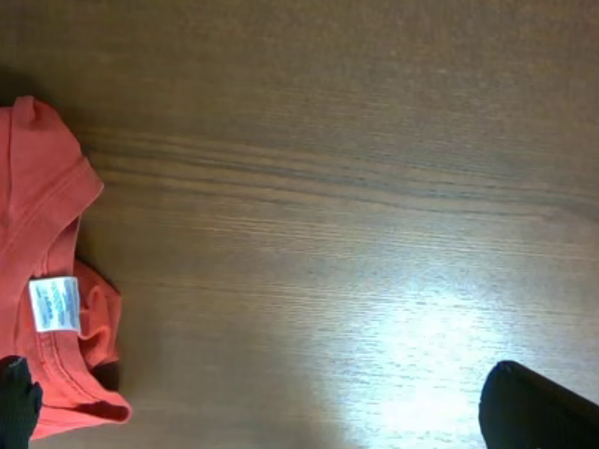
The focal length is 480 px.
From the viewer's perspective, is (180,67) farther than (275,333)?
No

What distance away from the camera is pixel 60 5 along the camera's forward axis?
27.5 cm

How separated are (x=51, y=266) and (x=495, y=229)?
11.87 inches

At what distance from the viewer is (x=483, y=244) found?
1.194ft

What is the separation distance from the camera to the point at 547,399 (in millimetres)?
81

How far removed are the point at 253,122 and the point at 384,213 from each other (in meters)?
0.11

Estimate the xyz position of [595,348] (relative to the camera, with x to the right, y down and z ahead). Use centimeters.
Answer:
(23.4, 9.8, 40.6)

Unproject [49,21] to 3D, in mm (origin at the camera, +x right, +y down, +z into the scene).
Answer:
(-152, -124, 277)

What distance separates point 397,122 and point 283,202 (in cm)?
9.4

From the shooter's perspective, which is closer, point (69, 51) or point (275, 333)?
point (69, 51)

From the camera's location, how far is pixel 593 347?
405mm

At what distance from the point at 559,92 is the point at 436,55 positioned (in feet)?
0.30

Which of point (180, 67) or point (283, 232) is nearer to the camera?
point (180, 67)

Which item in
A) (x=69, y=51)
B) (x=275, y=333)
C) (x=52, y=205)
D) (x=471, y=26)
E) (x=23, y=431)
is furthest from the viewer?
(x=275, y=333)

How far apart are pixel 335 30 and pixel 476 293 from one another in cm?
21.8

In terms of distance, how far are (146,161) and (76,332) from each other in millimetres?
116

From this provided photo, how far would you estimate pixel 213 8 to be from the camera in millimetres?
289

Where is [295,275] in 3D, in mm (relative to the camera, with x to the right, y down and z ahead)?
(-4, 36, 349)

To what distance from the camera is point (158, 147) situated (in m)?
0.31

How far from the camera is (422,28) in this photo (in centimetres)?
31.3

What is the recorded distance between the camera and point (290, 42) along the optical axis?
302 mm

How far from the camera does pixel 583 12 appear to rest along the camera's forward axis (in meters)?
0.33

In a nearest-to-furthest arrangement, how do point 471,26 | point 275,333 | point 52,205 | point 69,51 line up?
1. point 52,205
2. point 69,51
3. point 471,26
4. point 275,333
